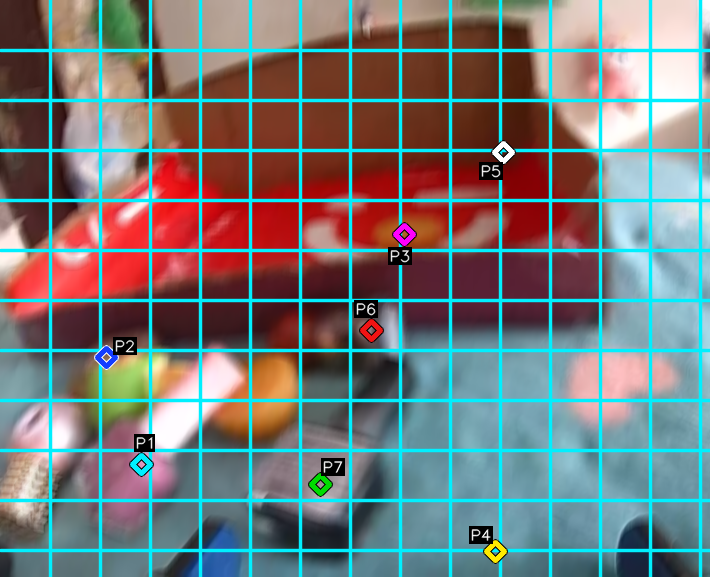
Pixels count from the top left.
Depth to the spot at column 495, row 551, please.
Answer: 4.1 inches
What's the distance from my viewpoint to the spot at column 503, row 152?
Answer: 15.4 inches
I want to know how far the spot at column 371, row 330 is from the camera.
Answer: 6.9 inches
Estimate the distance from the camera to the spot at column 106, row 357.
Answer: 8.5 inches
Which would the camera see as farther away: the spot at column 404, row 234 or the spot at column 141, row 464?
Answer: the spot at column 404, row 234
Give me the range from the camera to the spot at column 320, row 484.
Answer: 4.6 inches
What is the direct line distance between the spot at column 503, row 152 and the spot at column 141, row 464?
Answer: 14.7 inches
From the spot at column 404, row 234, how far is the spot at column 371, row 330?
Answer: 3.5 inches
